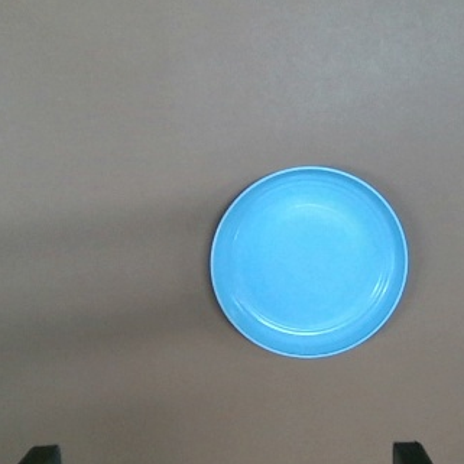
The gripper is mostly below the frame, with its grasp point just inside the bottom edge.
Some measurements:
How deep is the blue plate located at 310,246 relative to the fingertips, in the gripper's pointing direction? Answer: 41.6 centimeters.
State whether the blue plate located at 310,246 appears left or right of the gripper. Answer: Right.
